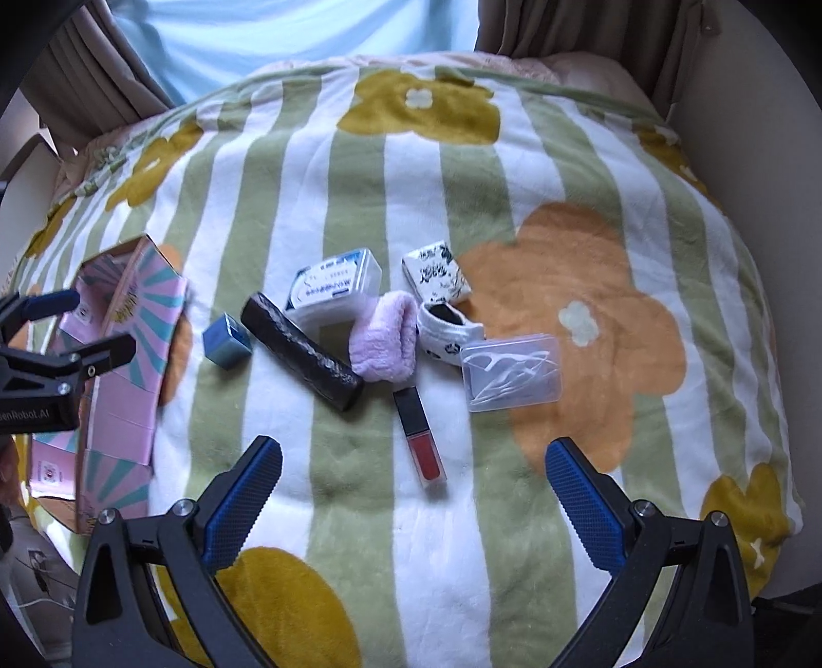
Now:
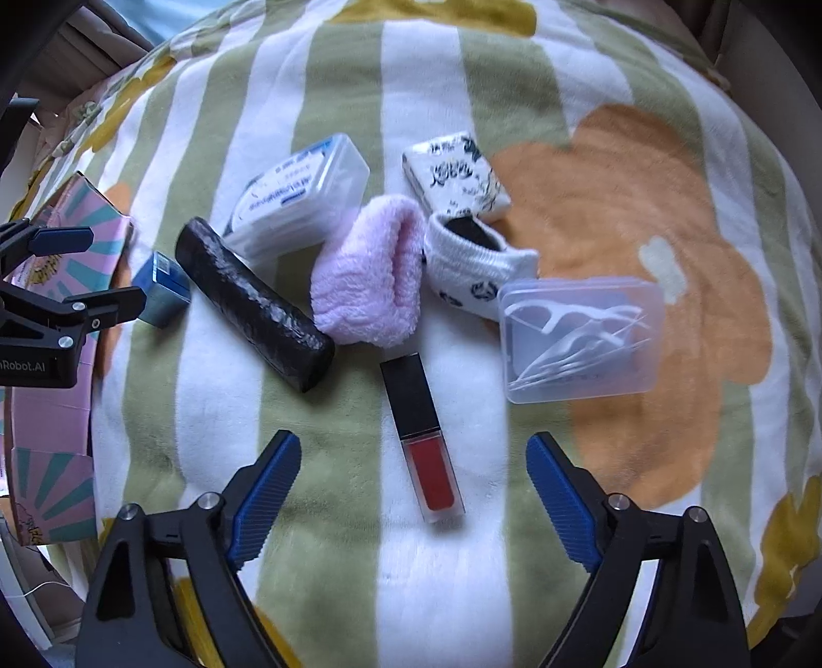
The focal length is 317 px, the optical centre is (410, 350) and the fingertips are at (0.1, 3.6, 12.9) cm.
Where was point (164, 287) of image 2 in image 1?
[236, 340]
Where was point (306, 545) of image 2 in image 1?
[343, 515]
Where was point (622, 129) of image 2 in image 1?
[555, 222]
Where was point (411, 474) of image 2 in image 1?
[413, 460]
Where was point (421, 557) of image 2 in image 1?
[421, 514]
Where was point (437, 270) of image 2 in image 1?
[425, 337]
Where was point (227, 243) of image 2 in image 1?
[287, 314]
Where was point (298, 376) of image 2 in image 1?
[342, 401]
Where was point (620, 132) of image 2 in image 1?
[553, 225]
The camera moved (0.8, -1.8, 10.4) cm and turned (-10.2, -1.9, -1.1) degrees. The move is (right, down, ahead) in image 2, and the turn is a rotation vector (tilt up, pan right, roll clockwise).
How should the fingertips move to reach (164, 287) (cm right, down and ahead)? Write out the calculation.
Same point in image 1: (236, 340)
Lens distortion: too large to triangulate
Depth by eye: about 15.3 cm
Right of the camera: about -15.6 cm
Down from the camera: about -4.0 cm
From the fingertips = (right, down, depth) - fingertips = (-15.6, -4.0, 15.3) - (0.1, 3.6, 12.9) = (-15.7, -7.6, 2.4) cm
Would the fingertips close on that exact spot? no
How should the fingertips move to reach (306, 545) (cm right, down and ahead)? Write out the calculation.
Same point in image 1: (343, 515)
Lens distortion: too large to triangulate
Depth by eye: about 13.7 cm
Right of the camera: about -5.5 cm
Down from the camera: about 10.2 cm
From the fingertips = (right, down, depth) - fingertips = (-5.5, 10.2, 13.7) - (0.1, 3.6, 12.9) = (-5.6, 6.6, 0.8) cm
Would the fingertips close on that exact spot? no
